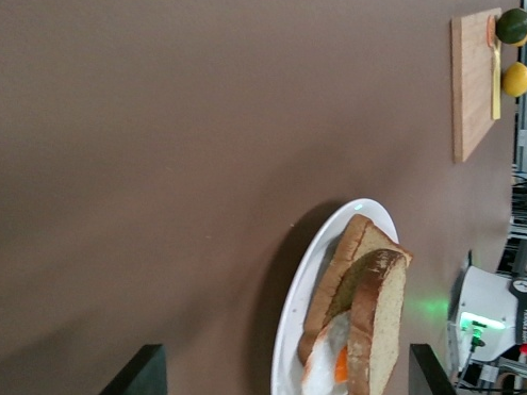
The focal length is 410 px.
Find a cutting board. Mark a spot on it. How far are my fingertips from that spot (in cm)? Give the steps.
Where the fingertips would meet: at (288, 353), depth ≈ 16.4 cm
Cutting board: at (473, 54), depth ≈ 71.2 cm
Forward = object depth − fingertip depth = 71.2 − 16.4 = 54.8 cm
Right of the fingertips ≈ 28.6 cm
Down from the fingertips ≈ -31.0 cm
Straight-line distance = √(forward² + right² + down²) = √(54.8² + 28.6² + (-31.0)²) = 69.2 cm
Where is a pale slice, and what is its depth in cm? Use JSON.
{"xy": [378, 301], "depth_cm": 30.7}
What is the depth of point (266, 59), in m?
0.282
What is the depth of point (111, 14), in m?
0.189
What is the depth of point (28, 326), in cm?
17.0
